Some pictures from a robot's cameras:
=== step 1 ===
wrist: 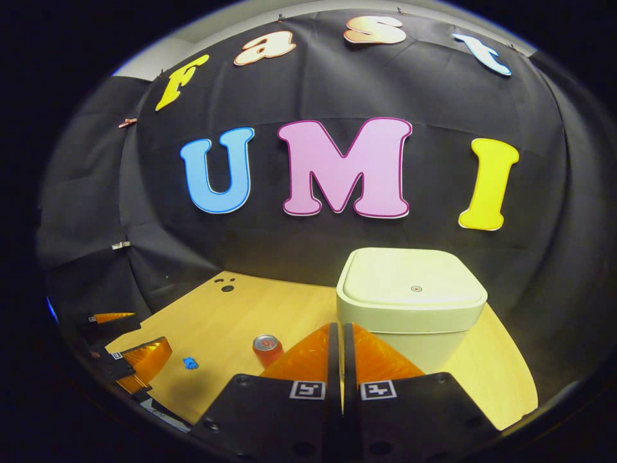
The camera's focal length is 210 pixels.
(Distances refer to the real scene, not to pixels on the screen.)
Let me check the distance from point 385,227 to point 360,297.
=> Somewhere around 37.6 cm.
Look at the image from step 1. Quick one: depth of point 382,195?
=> Point 382,195 sits about 50.8 cm away.
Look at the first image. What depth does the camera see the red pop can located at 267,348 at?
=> The depth is 33.1 cm.
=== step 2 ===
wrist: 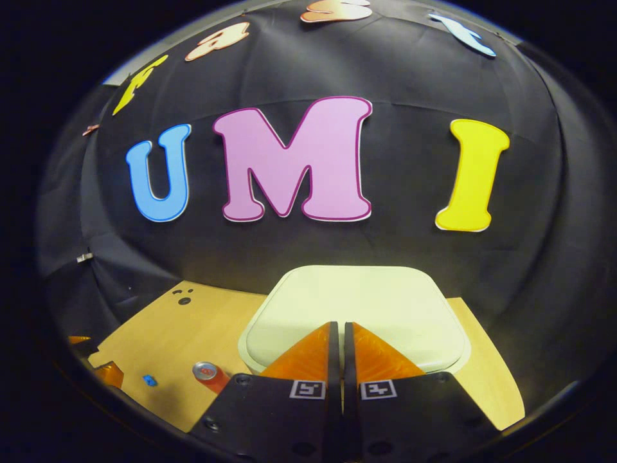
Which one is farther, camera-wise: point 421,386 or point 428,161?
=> The more distant is point 428,161.
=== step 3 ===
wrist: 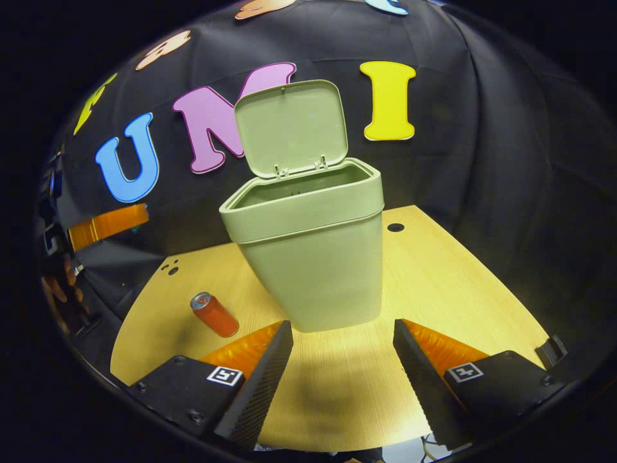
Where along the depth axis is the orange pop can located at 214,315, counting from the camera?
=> 33.6 cm or so.
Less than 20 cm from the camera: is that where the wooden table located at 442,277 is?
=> Nope.
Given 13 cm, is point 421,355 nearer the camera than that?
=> Yep.
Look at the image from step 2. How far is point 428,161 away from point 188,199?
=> I'd say 60.0 cm.
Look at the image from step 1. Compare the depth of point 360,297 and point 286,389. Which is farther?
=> The more distant is point 360,297.
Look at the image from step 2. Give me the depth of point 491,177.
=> Depth: 31.2 cm.
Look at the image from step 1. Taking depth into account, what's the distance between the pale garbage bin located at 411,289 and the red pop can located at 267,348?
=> I get 29.3 cm.
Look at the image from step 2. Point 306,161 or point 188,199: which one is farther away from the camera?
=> My answer is point 188,199.
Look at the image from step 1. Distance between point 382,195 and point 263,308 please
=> My estimate is 54.8 cm.
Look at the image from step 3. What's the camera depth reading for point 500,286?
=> The camera is 28.6 cm from point 500,286.
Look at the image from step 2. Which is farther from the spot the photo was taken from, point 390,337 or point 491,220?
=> Point 491,220 is further.
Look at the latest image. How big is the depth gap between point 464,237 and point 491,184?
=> Looks like 18.9 cm.
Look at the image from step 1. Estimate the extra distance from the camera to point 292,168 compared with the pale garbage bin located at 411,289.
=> Around 33.3 cm, I think.
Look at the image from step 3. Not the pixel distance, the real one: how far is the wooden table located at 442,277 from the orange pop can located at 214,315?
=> 48.5 cm
